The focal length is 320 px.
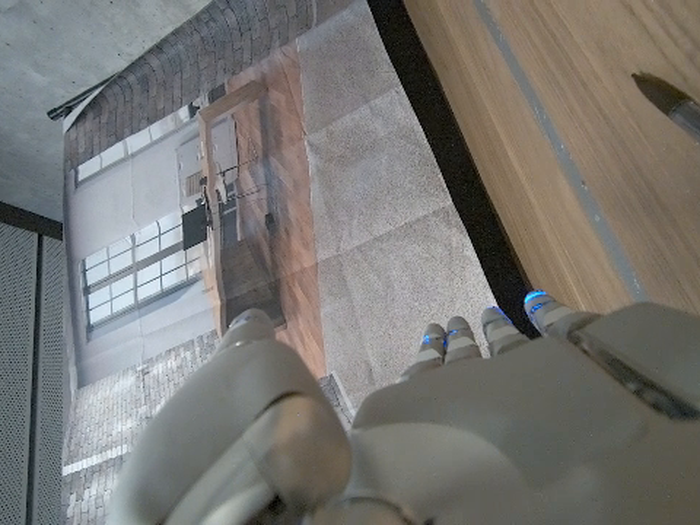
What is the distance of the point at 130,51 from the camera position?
3.201 feet

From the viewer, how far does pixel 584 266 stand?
0.269 metres

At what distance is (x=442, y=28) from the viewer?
46.5 centimetres

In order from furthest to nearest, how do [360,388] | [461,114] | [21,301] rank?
[21,301], [461,114], [360,388]

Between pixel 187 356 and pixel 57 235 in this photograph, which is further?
pixel 57 235

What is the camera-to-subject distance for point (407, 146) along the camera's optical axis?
1.769 ft

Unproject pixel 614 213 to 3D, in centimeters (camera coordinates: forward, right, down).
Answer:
(20.7, 17.8, -3.0)

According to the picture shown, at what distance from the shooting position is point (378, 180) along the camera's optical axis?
540 mm

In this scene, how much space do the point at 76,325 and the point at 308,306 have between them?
0.509 meters

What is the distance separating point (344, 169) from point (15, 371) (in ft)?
4.406

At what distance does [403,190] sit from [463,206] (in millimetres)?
98

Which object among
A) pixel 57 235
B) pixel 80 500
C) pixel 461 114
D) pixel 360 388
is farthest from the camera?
pixel 57 235

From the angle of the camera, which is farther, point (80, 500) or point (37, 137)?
point (37, 137)

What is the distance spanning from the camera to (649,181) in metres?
0.169

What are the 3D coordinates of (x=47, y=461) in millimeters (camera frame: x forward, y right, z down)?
(1126, -1005, 614)

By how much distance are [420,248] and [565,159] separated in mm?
249

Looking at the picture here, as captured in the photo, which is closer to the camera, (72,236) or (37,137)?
(72,236)

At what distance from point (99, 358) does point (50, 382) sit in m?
0.860

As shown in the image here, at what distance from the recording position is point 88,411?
611 mm

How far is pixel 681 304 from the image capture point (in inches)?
6.70

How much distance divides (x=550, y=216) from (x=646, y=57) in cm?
17.7

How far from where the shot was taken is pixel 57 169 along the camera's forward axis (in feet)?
4.099

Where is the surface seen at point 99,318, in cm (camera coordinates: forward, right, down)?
(66.6, -48.7, 10.3)
